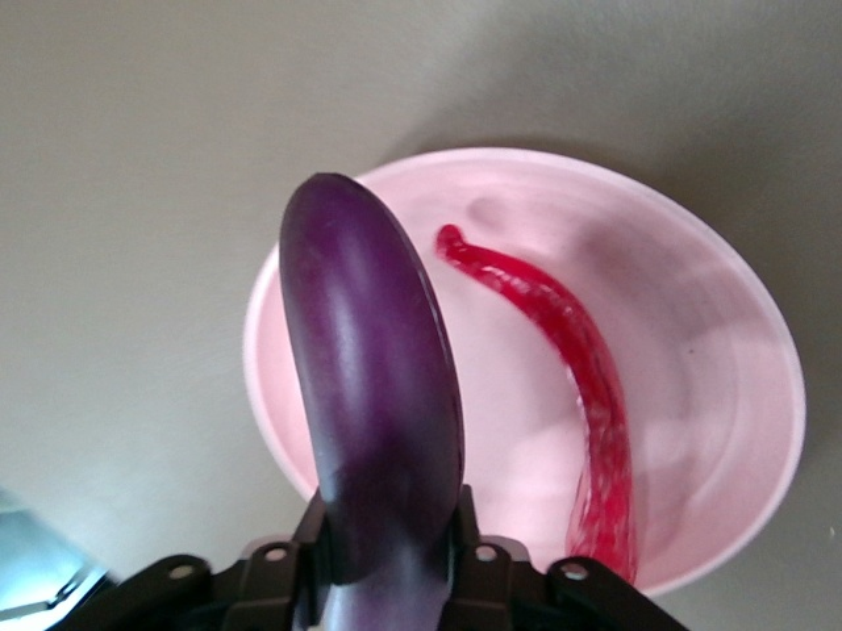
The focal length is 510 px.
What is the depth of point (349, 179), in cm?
11.4
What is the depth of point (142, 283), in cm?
23.9
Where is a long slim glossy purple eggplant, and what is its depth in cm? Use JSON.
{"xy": [363, 318], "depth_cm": 10.7}
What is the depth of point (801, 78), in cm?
13.7
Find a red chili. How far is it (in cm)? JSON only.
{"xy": [600, 533], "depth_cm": 20.4}
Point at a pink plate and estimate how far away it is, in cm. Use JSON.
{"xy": [693, 329], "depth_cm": 16.6}
